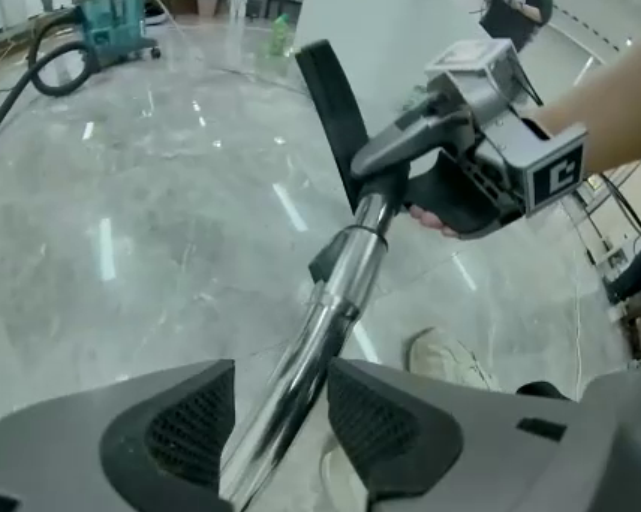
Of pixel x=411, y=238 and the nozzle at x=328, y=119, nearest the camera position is the nozzle at x=328, y=119.
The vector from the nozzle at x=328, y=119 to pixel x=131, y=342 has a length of 13.0 in.
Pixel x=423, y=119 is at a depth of 6.5 in.
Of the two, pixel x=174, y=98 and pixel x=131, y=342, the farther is pixel x=174, y=98.
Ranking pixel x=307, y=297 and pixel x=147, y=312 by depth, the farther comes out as pixel x=307, y=297.
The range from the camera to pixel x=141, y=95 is 17.9 in.
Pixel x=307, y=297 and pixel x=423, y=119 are 10.1 in apart.
